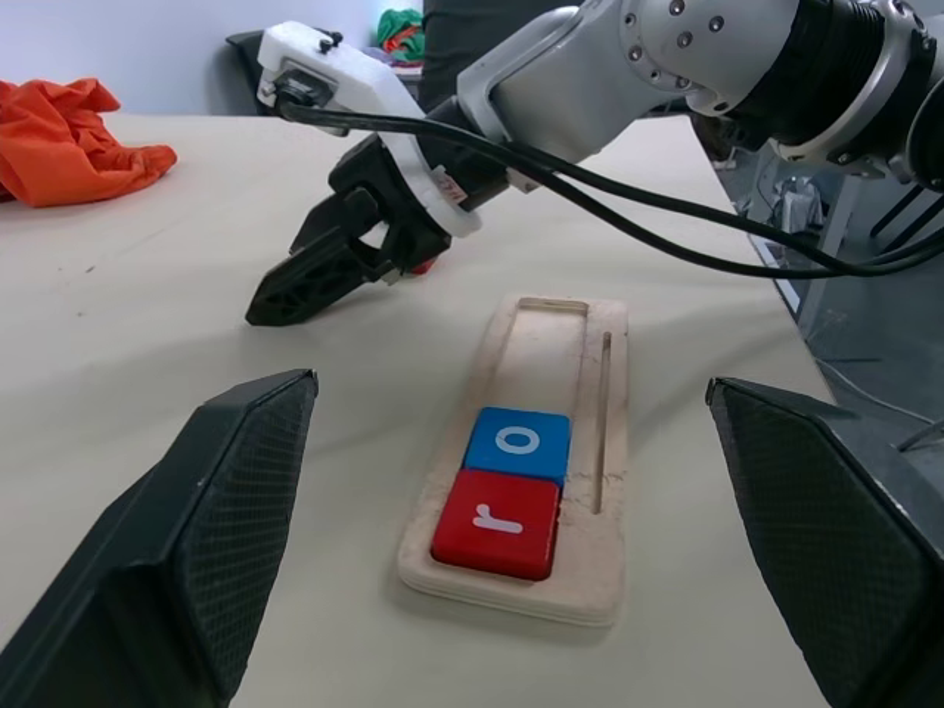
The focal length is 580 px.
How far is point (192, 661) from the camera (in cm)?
6.2
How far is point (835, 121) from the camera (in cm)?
22.4
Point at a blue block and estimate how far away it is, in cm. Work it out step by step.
Position in the image: (525, 443)
Edges: (473, 433), (568, 452)
Size in the image = √((568 − 473)² + (452 − 433)²) = 97 px
Real size ≈ 3.1 cm
Depth = focal length × real size ÷ size in the image = 580 × 3.1 ÷ 97 = 18.5 cm
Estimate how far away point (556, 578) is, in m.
0.149
